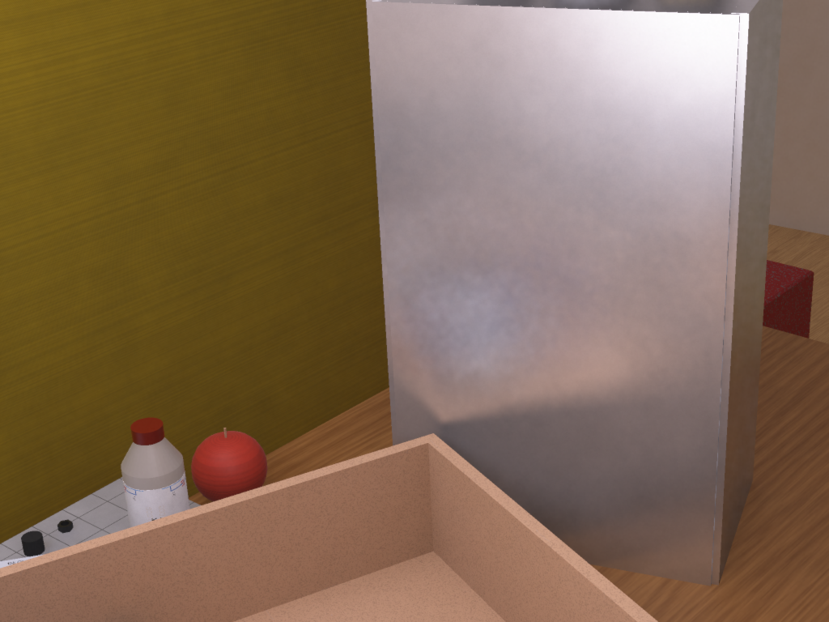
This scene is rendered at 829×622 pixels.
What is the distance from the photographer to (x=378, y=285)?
6.928 ft

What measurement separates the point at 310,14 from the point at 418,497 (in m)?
0.833

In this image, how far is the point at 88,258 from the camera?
1.690m

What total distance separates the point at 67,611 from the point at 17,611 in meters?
0.041

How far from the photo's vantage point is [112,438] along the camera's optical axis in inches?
70.37

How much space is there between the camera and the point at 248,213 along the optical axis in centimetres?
187.1

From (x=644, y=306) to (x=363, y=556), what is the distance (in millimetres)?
348

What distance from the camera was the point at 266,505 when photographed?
3.935ft

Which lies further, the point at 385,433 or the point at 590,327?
the point at 385,433

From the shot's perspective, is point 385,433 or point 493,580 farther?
point 385,433

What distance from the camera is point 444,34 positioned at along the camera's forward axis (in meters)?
1.128

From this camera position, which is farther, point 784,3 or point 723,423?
point 784,3

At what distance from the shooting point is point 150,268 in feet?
5.799

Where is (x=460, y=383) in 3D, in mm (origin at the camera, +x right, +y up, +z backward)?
(41, -65, -1257)

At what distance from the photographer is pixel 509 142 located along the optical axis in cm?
114.5

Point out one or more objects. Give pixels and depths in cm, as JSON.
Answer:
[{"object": "nut", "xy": [65, 526], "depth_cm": 137.1}]

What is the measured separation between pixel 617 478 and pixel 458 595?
0.578 ft

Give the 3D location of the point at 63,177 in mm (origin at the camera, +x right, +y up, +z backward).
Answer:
(-412, 156, -1634)
